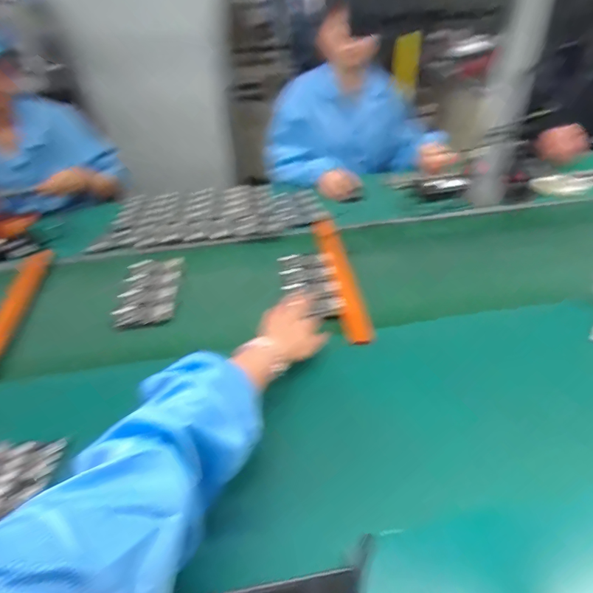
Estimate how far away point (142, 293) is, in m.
0.842
